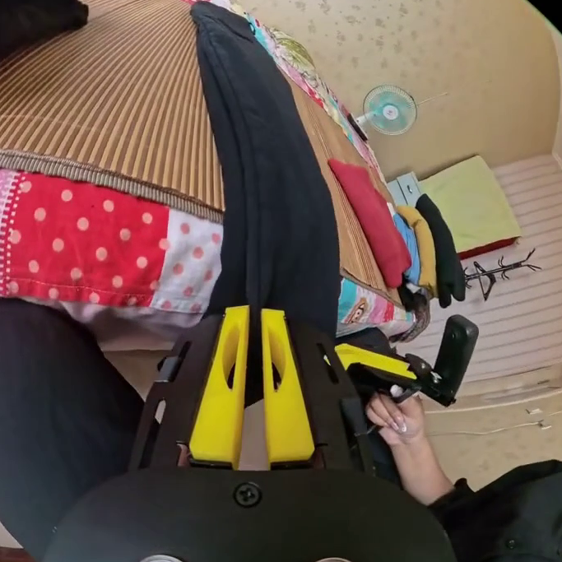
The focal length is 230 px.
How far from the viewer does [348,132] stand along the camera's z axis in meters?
1.275

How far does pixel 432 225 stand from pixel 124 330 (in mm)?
1100

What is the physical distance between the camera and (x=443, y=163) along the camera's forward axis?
2.230 metres

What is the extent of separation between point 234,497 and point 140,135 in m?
0.270

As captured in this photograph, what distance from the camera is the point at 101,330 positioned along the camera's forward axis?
191 millimetres

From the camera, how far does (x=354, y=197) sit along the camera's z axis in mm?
692

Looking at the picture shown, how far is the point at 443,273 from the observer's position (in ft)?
2.644

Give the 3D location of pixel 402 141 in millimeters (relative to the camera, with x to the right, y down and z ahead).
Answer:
(1253, -1449, 2003)

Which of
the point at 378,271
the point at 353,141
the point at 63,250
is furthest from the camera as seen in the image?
the point at 353,141

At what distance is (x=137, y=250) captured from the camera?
0.167 meters

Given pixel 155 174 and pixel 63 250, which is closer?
pixel 63 250

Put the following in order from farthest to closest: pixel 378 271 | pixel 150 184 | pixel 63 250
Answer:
pixel 378 271 > pixel 150 184 > pixel 63 250

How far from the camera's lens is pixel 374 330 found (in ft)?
2.206

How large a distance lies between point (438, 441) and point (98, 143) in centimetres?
187.6

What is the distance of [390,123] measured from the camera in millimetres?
1485

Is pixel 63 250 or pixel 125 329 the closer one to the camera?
pixel 63 250

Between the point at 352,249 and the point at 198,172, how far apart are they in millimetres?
414

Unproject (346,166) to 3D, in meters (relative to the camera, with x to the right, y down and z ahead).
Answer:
(0.211, -0.366, 0.688)

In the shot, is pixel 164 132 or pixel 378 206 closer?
pixel 164 132

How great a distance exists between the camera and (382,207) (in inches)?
29.21

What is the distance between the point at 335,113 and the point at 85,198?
153.7 cm

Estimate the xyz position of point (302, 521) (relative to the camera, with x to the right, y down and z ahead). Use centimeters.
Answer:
(0.6, 5.4, 3.4)

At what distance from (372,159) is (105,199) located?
1.855m
